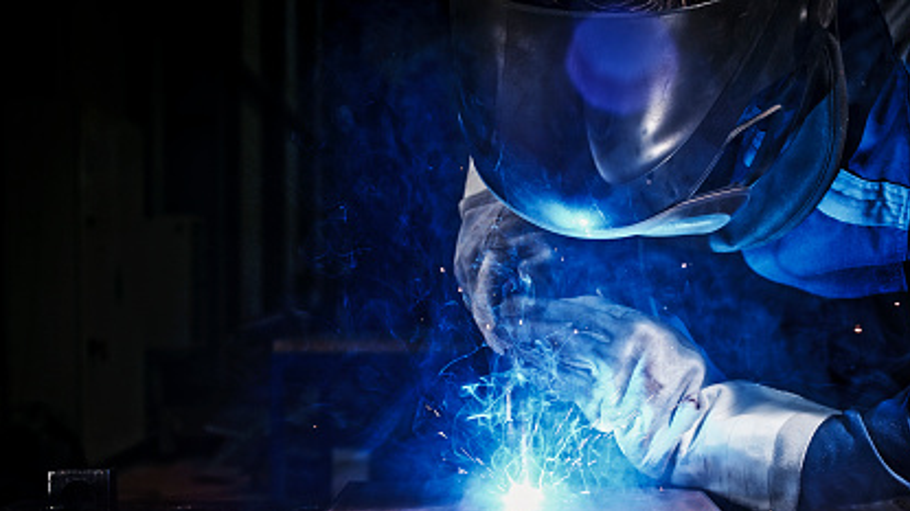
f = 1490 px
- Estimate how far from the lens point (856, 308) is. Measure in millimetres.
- About 1461 millimeters.
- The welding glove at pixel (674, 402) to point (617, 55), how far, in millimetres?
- About 373 millimeters.
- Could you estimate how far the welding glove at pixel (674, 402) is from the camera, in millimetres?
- About 1288 millimeters.
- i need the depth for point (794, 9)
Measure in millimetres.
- About 1071 millimeters.
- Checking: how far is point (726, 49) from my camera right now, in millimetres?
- About 1038 millimeters.
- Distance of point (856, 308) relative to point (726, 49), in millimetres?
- About 488 millimeters.
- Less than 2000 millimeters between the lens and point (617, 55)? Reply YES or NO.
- YES.
